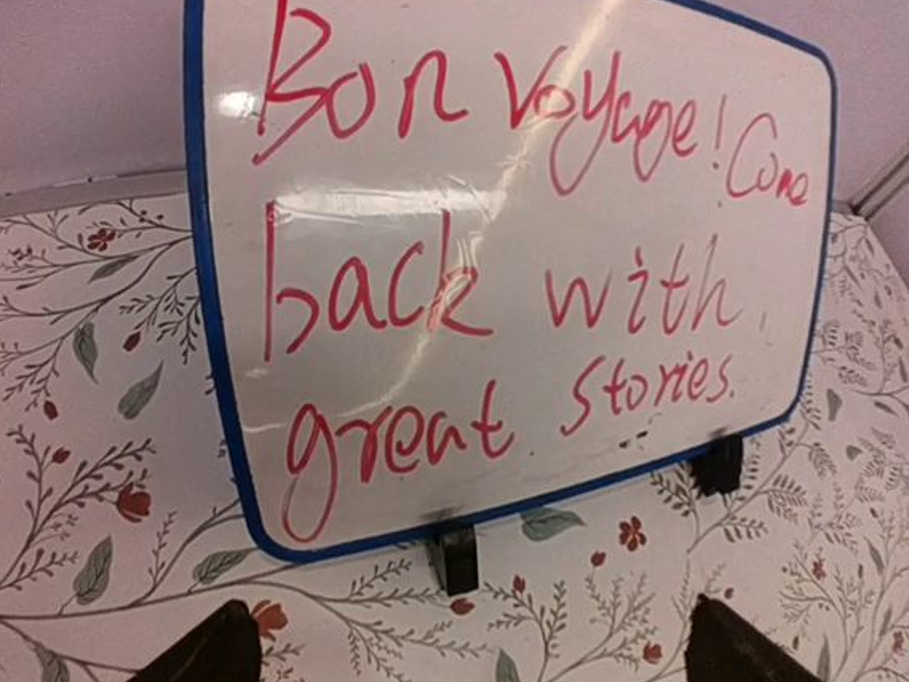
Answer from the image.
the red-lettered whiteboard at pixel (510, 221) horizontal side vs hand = right
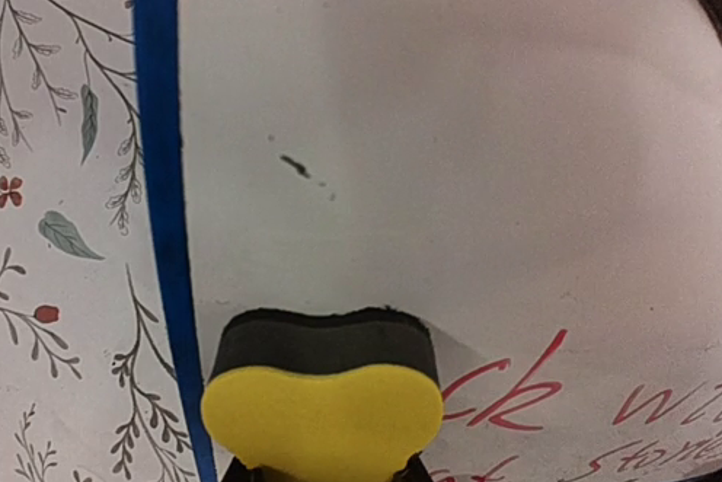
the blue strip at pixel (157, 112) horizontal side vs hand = left
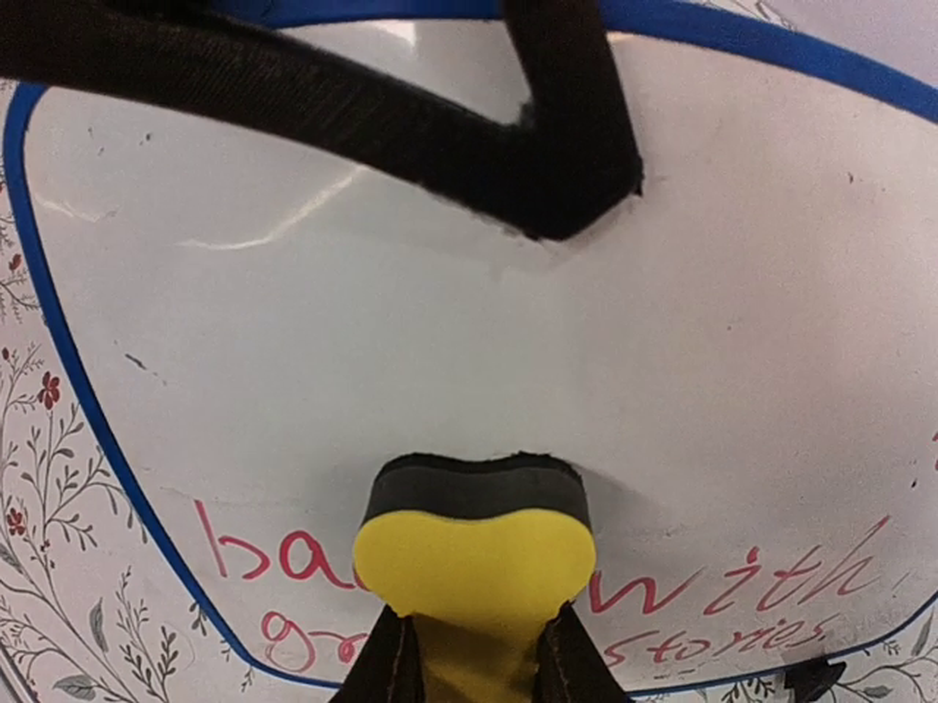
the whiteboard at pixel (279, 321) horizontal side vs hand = left
